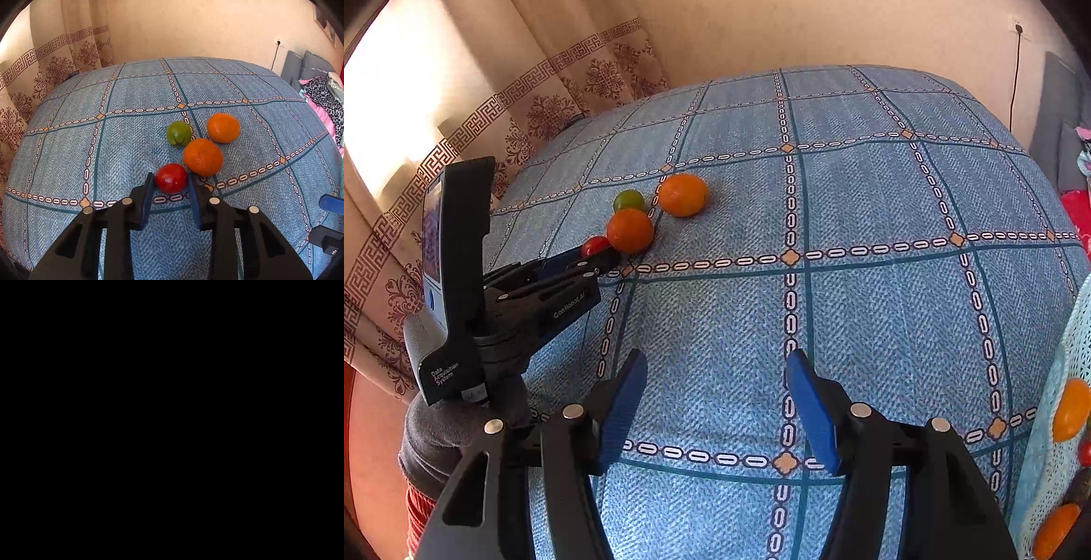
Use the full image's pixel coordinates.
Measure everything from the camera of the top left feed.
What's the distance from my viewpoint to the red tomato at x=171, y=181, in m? It's roughly 0.108 m from the lens.
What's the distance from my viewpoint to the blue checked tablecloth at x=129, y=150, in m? It's roughly 0.145 m from the lens.
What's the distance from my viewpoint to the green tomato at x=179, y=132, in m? It's roughly 0.137 m from the lens.
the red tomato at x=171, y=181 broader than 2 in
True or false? false
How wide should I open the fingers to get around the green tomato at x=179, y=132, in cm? Just about 2.8 cm.
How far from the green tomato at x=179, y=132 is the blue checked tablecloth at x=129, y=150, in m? About 0.060 m apart.
